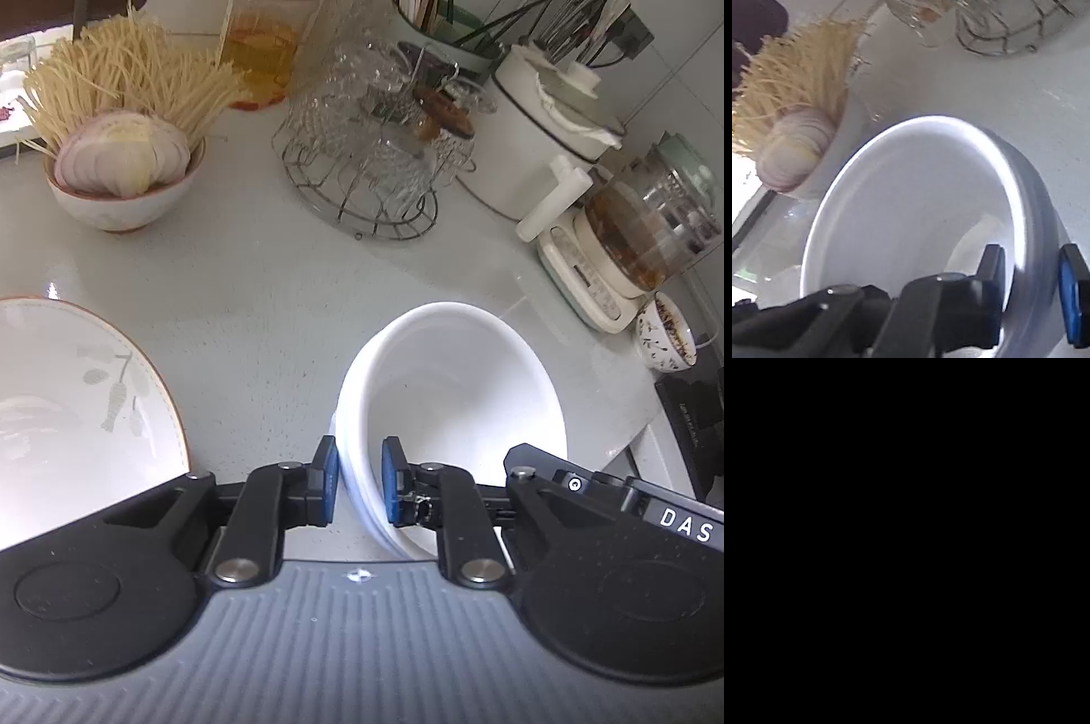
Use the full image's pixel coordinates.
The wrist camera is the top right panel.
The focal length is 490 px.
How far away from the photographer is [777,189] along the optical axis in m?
0.426

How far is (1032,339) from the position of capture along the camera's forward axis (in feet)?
0.427

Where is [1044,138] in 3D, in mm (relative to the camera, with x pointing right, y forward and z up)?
(88, 314, 27)

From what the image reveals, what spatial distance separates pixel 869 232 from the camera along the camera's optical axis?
0.206m

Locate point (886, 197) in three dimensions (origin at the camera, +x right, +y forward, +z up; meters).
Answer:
(-0.010, 0.203, -0.007)

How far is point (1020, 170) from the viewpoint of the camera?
14.4 cm

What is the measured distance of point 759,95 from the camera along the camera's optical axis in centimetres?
44.9

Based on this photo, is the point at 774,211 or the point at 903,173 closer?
the point at 903,173

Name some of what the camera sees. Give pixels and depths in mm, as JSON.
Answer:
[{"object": "white bowl", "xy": [914, 220], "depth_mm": 206}, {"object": "onion bowl", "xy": [802, 147], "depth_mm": 394}]

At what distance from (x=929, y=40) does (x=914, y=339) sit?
1.460ft

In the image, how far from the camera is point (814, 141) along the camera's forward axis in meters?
0.392

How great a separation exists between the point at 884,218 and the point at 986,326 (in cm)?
10.8

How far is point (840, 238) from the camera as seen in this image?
0.203 m

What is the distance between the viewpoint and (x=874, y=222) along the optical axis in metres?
0.206

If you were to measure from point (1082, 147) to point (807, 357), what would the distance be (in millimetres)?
251

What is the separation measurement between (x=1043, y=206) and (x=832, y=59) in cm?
31.9

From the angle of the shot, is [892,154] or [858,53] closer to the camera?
[892,154]
